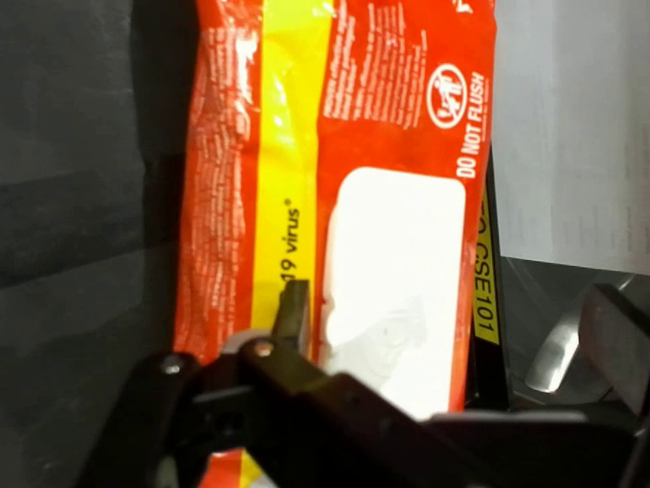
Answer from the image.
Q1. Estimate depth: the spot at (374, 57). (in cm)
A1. 17.1 cm.

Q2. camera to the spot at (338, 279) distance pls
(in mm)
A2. 171 mm.

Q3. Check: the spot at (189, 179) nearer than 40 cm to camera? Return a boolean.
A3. True

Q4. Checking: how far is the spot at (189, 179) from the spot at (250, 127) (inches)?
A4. 1.3 in.

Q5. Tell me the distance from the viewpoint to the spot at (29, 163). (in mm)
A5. 165 mm.

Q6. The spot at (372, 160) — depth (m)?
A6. 0.177 m.

